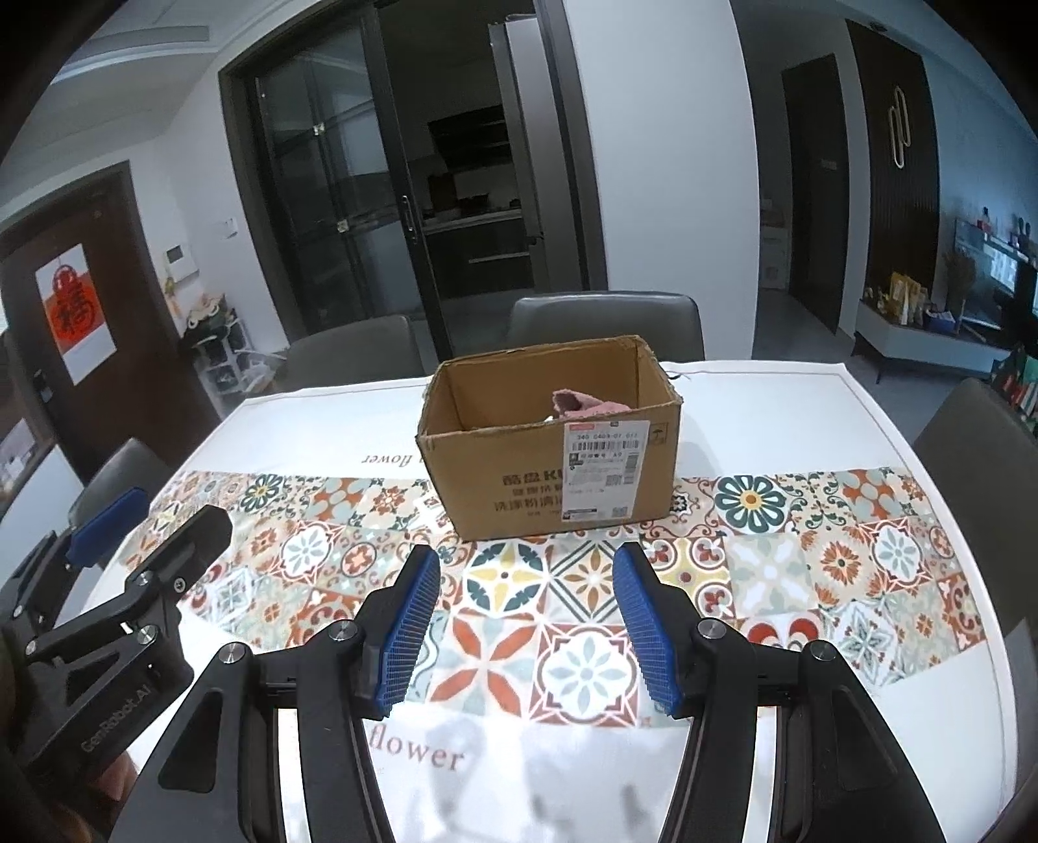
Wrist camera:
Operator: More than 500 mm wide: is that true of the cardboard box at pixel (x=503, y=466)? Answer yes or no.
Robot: No.
